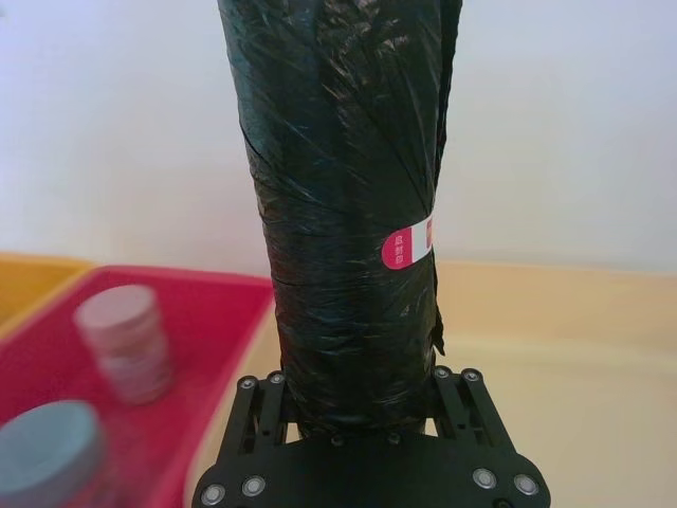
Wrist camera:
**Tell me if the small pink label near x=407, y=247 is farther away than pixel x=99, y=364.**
no

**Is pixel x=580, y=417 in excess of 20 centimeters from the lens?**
yes

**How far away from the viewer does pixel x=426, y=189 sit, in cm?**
It's about 10.4 centimeters away.

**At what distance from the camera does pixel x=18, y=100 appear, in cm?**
Roughly 41.7 centimeters from the viewpoint.

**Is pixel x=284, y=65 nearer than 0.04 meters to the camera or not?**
no

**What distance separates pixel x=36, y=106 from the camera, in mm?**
Somewhere near 417 millimeters.

